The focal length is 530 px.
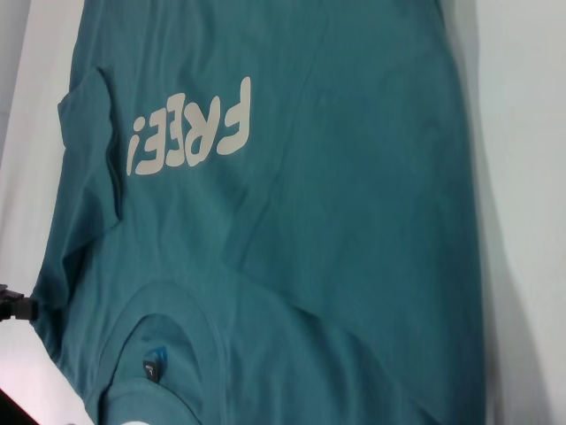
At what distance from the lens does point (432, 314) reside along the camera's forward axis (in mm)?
216

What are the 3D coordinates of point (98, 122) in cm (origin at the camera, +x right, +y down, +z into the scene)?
(-18.6, -9.0, 53.0)

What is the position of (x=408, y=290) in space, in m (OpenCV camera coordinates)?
(0.050, 0.032, 0.226)

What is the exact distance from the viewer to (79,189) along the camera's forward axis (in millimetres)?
535

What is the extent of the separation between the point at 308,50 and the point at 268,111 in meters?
0.04

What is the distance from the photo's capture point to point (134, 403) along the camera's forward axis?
0.40m

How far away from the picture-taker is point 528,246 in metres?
0.20

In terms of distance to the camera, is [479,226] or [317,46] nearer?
[479,226]

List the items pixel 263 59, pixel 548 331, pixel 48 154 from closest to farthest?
pixel 548 331, pixel 263 59, pixel 48 154

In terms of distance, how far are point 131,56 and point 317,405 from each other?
1.251ft

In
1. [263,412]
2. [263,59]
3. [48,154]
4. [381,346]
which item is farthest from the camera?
[48,154]

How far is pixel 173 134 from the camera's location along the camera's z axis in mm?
413

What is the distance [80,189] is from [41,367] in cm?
21.9

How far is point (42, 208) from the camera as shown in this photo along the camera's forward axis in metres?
0.67

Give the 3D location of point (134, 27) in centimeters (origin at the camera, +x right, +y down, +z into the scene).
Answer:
(-14.4, -17.5, 50.8)

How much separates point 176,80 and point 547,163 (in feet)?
0.99

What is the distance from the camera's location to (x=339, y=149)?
0.889ft

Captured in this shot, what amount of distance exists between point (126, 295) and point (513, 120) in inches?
12.98

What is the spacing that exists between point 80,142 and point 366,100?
383 mm

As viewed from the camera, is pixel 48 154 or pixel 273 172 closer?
pixel 273 172

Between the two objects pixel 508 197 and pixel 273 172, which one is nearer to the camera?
pixel 508 197

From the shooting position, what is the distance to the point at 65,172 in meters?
0.57

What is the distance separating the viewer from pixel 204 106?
38.2cm
